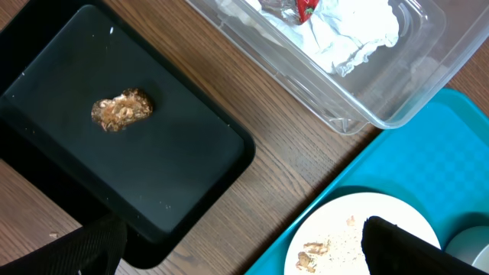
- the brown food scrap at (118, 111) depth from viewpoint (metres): 0.272
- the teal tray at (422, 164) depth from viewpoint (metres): 0.310
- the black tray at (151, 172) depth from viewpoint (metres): 0.297
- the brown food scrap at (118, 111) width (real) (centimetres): 3.3
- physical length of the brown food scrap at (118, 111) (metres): 0.066
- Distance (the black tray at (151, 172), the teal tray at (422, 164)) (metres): 0.335
